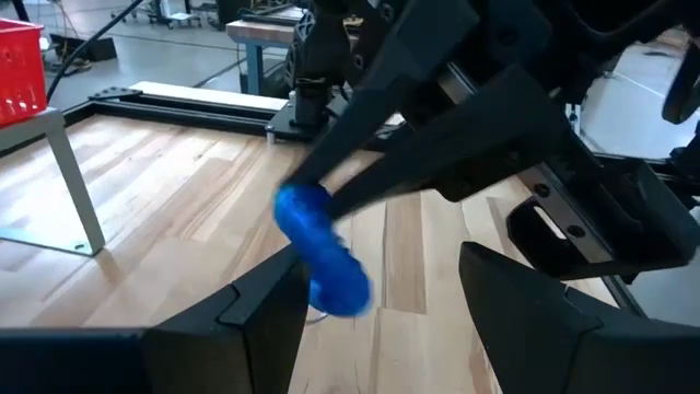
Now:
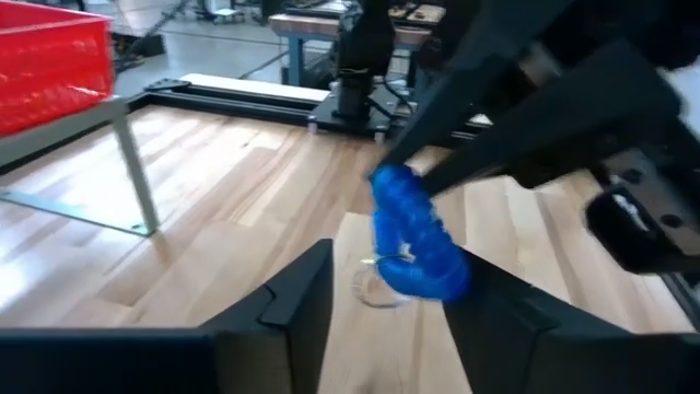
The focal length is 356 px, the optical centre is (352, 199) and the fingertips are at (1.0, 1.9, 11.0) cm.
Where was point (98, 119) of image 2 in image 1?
[31, 134]
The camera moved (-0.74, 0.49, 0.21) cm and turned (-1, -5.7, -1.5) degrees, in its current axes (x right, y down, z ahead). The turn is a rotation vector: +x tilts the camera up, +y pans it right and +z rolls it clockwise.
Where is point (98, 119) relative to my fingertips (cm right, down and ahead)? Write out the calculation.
Match in image 1: (31, 134)
Lens distortion: small
Corrected for the turn = (31, 134) rotated by (1, 5.7, 1.5) degrees = (91, 126)
Shift in x = 91 − 98 = -7 px, too small to triangulate
Depth ≈ 26.7 cm
Right of the camera ≈ -19.3 cm
Down from the camera ≈ -6.1 cm
From the fingertips = (right, down, depth) − fingertips = (-19.3, -6.1, 26.7) − (1.0, 1.9, 11.0) = (-20.3, -8.0, 15.7) cm
Is that point where the fingertips would close? no
